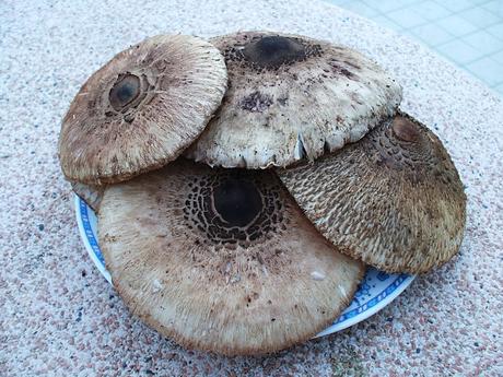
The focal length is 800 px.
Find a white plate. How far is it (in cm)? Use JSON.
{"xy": [353, 314], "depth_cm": 52.3}
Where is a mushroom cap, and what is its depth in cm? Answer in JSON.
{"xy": [221, 258], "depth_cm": 50.8}
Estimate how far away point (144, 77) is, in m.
0.55
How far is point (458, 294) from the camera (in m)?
0.57
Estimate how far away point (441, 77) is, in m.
0.78
